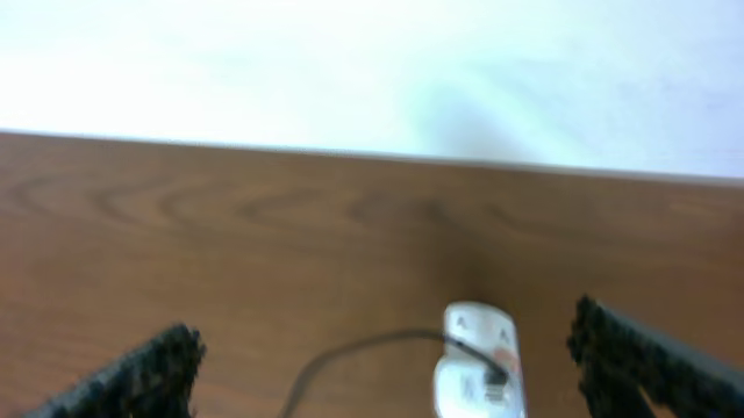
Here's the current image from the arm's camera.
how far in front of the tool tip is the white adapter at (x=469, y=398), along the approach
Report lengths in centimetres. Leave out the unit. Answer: 13.8
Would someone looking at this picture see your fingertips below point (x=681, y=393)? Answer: no
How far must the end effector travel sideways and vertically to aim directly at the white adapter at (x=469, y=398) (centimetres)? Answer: right 8.0; down 19.3
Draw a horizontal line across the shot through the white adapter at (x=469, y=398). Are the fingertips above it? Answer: yes
